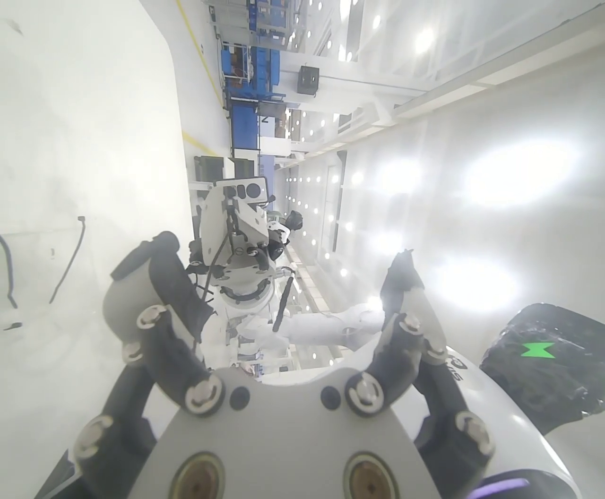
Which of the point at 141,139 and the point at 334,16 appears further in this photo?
the point at 334,16

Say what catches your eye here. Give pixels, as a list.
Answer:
- curved black strip (10, 272)
- short dark strip (282, 305)
- thin black zip tie (73, 258)

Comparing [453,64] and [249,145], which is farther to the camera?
[249,145]

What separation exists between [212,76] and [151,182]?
4.67 meters

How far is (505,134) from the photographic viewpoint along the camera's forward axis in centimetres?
202.8

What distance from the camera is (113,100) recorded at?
0.30 m

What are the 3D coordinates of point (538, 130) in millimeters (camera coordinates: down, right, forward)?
(-1013, 2127, 1813)

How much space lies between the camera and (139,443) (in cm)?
6.5

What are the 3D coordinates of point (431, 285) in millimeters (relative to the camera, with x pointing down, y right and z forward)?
(495, 1866, 2795)

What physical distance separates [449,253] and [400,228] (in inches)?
36.88

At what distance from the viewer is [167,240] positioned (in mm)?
103

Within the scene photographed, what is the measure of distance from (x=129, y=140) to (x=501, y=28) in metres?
3.59

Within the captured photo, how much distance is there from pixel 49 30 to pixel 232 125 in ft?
18.11

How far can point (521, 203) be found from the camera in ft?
5.95

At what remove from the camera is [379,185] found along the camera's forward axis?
3.99m

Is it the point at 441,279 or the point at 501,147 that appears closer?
the point at 501,147

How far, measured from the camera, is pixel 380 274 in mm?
4011

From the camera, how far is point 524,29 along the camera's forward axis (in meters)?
1.92
